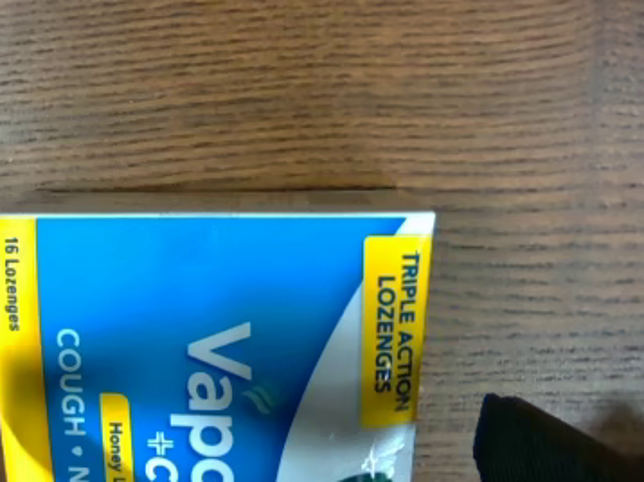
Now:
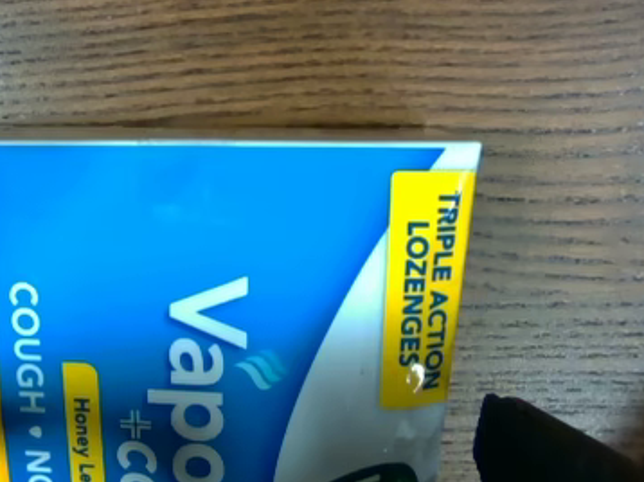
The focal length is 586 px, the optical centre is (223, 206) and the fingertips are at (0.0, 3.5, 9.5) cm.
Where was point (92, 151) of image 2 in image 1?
[124, 223]
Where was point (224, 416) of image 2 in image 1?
[233, 435]
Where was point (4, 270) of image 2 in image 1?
[52, 319]
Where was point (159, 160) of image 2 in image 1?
[177, 230]
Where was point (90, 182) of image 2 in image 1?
[123, 248]
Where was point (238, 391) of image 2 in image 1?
[244, 415]
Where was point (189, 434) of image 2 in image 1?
[205, 451]
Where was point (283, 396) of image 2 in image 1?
[281, 419]
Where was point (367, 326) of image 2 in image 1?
[348, 360]
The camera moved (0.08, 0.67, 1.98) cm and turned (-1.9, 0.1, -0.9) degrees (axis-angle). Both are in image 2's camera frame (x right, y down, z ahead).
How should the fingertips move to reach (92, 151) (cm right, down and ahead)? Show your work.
Match in image 1: (124, 223)
Lens distortion: small
Without the rotation = (124, 223) rotated by (1.9, -0.1, 0.9) degrees = (123, 202)
Shift in y = 202 - 151 = 51 px
Pixels from centre = 202 - 206 = -4 px
Depth = (focal length * move down - pixels from centre * move ahead) / shift = (586 * 0.67 - (-4) * 1.98) / 51 = (392.62 - (-7.92)) / 51 = 400.54 / 51 = 7.9 cm
Right of the camera = (x - centre x) * depth / focal length = (92 - 223) * 7.9 / 586 = -1.8 cm
Down from the camera = (y - centre y) * depth / focal length = (151 - 206) * 7.9 / 586 = -0.7 cm
From the fingertips = (right, down, depth) - fingertips = (-1.8, -0.7, 7.9) - (0.0, 3.5, 9.5) = (-1.8, -4.2, -1.6) cm
If I closed now, would that point be between the fingertips? no
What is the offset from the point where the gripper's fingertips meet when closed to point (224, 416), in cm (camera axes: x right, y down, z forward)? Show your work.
Match in image 1: (233, 435)
Lens distortion: small
Without the rotation = (233, 435) rotated by (1.9, -0.1, 0.9) degrees = (228, 413)
Shift in x = 228 - 224 = 4 px, too small to triangulate
Depth ~ 8.5 cm
Right of the camera = (x - centre x) * depth / focal length = (224 - 223) * 8.5 / 586 = 0.0 cm
Down from the camera = (y - centre y) * depth / focal length = (416 - 206) * 8.5 / 586 = 3.0 cm
From the fingertips = (right, down, depth) - fingertips = (0.0, 3.0, 8.5) - (0.0, 3.5, 9.5) = (0.0, -0.5, -1.0) cm
If I closed now, would that point be between the fingertips? yes
